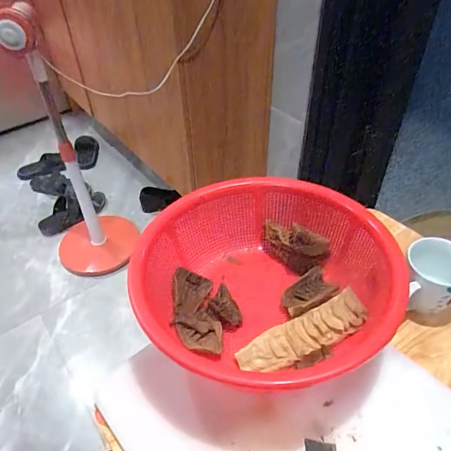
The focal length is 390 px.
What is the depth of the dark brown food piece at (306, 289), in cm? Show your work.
Edges: (290, 318), (336, 285)
Real size ≈ 7.8 cm
Apparent size = √((336 − 290)² + (318 − 285)²) = 57 px
Depth = focal length × real size ÷ apparent size = 390 × 7.8 ÷ 57 = 53.4 cm
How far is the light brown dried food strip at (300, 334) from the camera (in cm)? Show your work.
Edges: (240, 369), (362, 304)
Real size ≈ 17.4 cm
Apparent size = √((362 − 240)² + (369 − 304)²) = 138 px
Depth = focal length × real size ÷ apparent size = 390 × 17.4 ÷ 138 = 49.2 cm
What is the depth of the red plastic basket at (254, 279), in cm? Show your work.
Edges: (127, 282), (408, 282)
Real size ≈ 36.6 cm
Apparent size = 408 − 127 = 281 px
Depth = focal length × real size ÷ apparent size = 390 × 36.6 ÷ 281 = 50.8 cm
